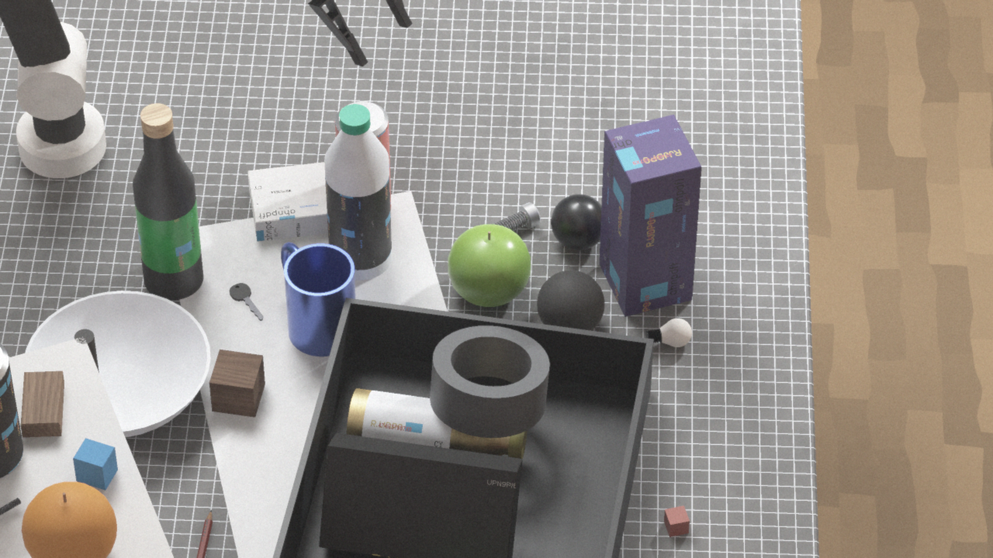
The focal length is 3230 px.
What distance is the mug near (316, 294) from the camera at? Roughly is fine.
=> 3.1 m, roughly.
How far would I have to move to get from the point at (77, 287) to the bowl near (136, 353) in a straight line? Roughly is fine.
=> 0.1 m
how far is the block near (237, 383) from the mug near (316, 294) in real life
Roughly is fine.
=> It's about 0.1 m.
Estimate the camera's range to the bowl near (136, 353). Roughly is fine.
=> It's about 3.2 m away.
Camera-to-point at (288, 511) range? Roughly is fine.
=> Around 2.9 m.
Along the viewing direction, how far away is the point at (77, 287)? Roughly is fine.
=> About 3.2 m.
